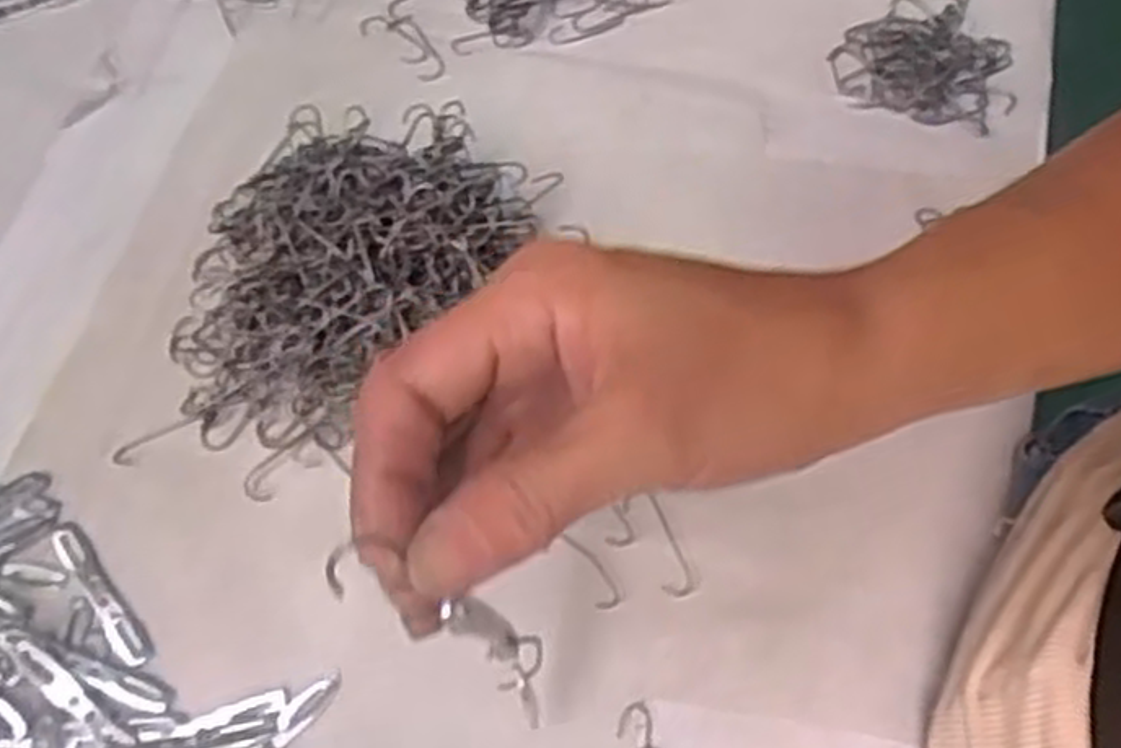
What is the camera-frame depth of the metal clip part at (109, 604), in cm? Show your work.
Edges: (57, 531), (143, 667)
True size parallel to the image plane ≈ 6.3 cm
Apparent size = √((143 − 57)² + (667 − 531)²) = 161 px
Focal length ≈ 1150 px
Distance from the camera = focal length × true size ÷ apparent size = 1150 × 6.3 ÷ 161 = 45.0 cm
